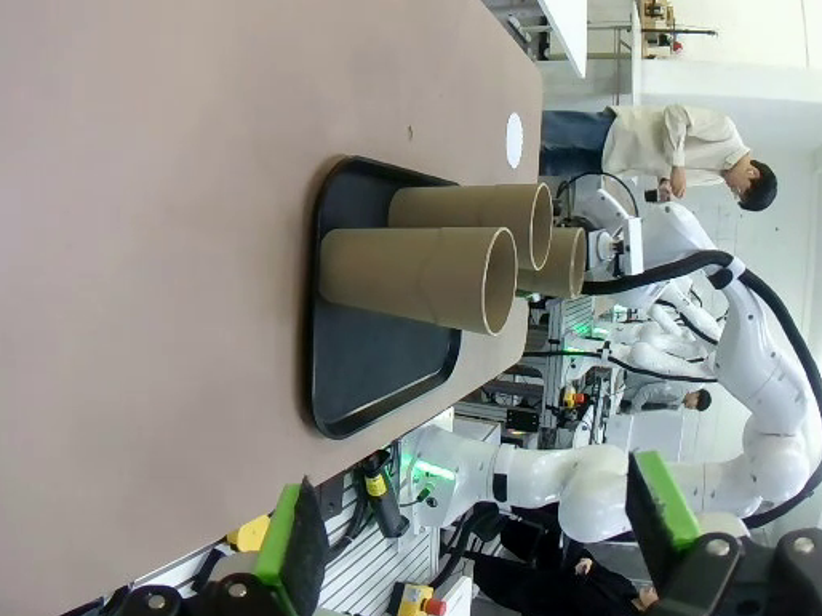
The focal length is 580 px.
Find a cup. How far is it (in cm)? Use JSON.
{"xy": [451, 277], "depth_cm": 42.7}
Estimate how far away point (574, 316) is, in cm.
278.0
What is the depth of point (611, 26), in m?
3.63
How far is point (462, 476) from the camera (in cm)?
100.2
